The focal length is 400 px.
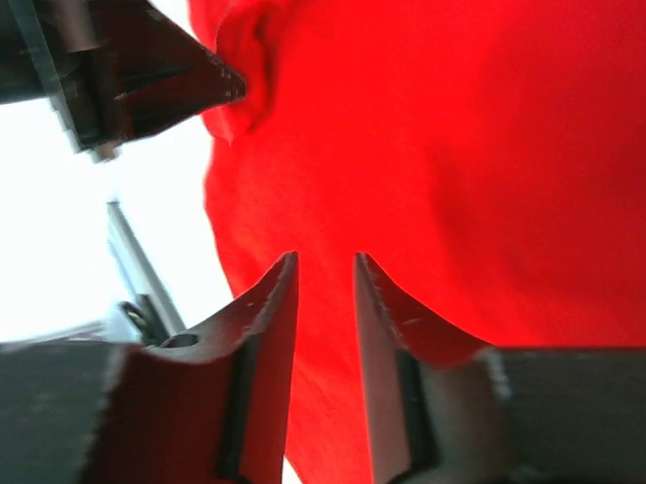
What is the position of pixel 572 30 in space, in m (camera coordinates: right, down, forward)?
(0.087, -0.074, 0.138)

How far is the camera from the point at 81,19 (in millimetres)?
156

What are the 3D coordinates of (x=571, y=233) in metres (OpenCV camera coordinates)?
(0.095, -0.003, 0.150)

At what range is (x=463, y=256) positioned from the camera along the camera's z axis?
183 mm

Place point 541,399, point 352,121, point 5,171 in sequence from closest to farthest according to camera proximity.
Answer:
point 541,399 → point 352,121 → point 5,171

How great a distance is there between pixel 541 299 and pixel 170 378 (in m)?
0.158

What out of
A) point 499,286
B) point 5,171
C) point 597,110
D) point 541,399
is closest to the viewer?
point 541,399

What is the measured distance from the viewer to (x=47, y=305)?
0.647 m

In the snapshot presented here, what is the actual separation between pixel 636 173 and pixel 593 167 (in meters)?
0.013

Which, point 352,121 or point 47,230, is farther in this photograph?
point 47,230

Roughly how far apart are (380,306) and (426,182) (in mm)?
108

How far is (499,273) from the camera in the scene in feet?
0.565

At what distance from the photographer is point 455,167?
7.07 inches

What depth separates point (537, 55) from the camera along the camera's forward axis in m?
0.146

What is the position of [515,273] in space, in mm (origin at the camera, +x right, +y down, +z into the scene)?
(81, 13, 166)

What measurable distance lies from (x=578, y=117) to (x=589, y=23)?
0.101 feet

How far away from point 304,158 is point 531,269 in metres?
0.144

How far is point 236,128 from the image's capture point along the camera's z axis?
0.284 metres

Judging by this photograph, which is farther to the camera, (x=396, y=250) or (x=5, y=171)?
(x=5, y=171)

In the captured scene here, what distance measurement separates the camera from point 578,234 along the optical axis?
5.83 inches

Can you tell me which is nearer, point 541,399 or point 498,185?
point 541,399

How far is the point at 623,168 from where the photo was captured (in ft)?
0.449

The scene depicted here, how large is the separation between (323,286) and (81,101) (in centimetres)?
15.1
